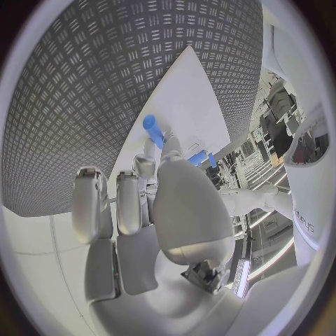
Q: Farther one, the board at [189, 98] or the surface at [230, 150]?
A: The surface at [230, 150]
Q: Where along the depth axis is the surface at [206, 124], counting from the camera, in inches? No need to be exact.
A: Around 6 inches
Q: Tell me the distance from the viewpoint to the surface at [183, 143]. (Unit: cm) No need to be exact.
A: Around 18 centimeters
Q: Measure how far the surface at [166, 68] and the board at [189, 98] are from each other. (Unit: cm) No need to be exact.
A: Around 4 centimeters
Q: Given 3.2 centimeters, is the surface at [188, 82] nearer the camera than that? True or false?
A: False
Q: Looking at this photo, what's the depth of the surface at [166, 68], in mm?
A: Around 62 millimeters
